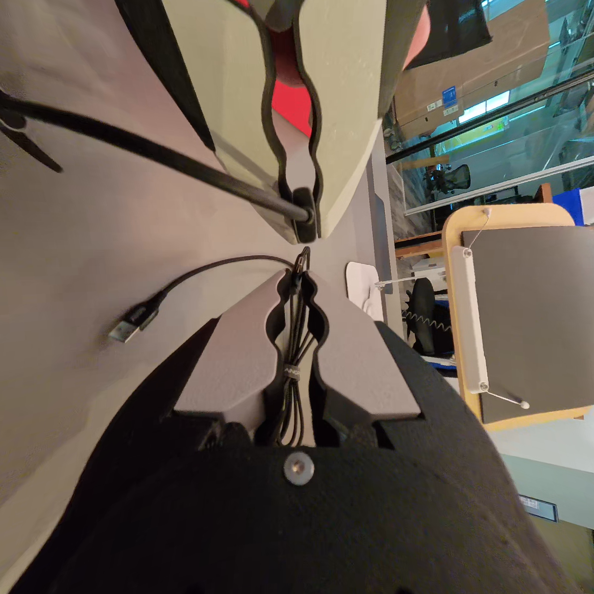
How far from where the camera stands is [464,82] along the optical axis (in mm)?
2805

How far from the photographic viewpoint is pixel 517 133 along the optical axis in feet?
13.898

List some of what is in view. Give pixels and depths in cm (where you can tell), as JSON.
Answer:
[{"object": "grey table", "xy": [96, 225], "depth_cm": 15.6}, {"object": "thin braided black cable", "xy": [223, 262]}]

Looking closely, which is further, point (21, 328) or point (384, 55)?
point (21, 328)

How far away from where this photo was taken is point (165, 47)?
78 millimetres

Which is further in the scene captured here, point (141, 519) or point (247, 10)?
point (247, 10)

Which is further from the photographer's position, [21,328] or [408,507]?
[21,328]

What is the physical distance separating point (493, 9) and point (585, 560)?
9654 millimetres

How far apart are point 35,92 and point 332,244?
1.125 feet

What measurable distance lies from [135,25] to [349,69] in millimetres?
66

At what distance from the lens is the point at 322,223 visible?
0.386 feet

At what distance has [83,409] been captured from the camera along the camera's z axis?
142 millimetres

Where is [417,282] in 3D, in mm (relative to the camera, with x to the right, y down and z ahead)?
(869, -104, 1801)

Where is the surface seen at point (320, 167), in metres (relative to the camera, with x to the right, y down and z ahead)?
(0.009, -0.052, 0.100)

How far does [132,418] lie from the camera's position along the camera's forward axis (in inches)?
2.44

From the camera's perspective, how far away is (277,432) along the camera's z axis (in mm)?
133

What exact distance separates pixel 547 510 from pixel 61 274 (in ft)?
11.669

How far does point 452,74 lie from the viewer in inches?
112.69
